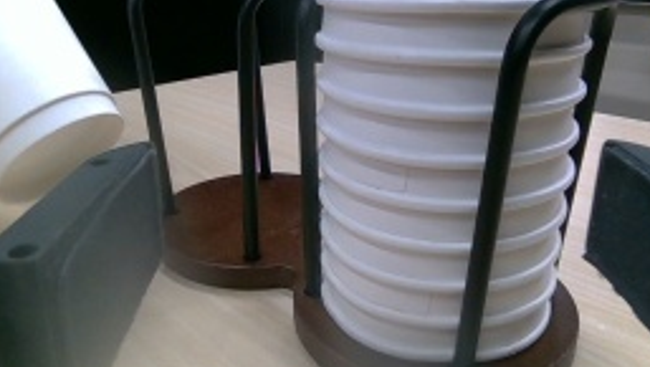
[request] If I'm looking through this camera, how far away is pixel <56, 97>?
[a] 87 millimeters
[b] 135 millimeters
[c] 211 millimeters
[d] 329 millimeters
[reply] [c] 211 millimeters
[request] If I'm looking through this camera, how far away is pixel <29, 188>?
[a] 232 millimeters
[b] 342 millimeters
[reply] [a] 232 millimeters
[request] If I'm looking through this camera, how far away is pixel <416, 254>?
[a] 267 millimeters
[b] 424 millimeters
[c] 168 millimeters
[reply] [c] 168 millimeters
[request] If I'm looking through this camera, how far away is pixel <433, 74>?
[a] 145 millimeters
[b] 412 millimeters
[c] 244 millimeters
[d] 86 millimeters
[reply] [a] 145 millimeters
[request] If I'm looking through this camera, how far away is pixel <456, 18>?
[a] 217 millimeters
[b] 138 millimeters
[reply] [b] 138 millimeters
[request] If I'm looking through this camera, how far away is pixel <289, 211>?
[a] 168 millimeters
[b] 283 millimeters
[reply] [b] 283 millimeters
